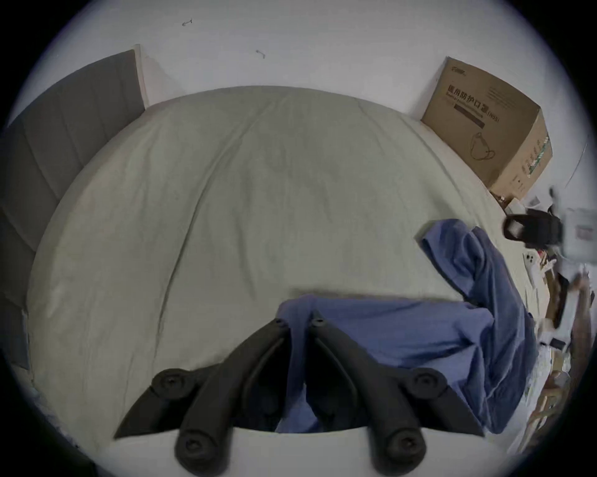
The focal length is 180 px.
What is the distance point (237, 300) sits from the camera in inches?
5.22

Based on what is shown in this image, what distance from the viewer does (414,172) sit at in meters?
0.290

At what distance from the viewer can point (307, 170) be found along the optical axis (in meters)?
0.233

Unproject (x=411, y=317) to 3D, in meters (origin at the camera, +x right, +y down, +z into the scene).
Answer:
(0.112, 0.078, 0.142)

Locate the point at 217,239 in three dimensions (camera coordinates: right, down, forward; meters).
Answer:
(-0.079, 0.001, 0.159)

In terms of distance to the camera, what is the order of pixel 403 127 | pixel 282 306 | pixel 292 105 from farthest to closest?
1. pixel 403 127
2. pixel 292 105
3. pixel 282 306

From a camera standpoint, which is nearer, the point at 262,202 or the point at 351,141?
the point at 262,202

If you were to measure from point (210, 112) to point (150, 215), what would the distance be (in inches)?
14.01

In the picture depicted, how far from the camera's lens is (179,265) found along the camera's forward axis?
14.0 centimetres

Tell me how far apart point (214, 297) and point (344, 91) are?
3.158 feet

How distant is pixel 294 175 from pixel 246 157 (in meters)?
0.080

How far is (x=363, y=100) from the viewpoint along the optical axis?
0.646 m

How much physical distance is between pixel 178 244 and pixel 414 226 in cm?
28.1

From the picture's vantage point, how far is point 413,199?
23.7 cm

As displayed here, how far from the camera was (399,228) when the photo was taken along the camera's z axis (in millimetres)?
199

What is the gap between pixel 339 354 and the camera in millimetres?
64

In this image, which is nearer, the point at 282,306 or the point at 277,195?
the point at 282,306

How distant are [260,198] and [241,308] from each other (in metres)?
0.119

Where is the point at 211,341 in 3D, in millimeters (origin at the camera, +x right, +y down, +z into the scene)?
(-68, 79, 112)

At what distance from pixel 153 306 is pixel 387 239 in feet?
0.814

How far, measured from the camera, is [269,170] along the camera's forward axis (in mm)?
223

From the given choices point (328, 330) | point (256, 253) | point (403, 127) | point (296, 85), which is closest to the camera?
point (328, 330)

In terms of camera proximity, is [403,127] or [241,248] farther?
[403,127]
